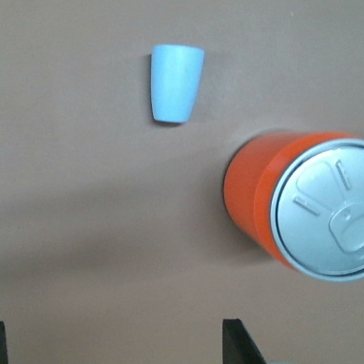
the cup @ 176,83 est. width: 0.08 m
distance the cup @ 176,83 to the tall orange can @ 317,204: 0.26 m
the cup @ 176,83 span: 0.12 m
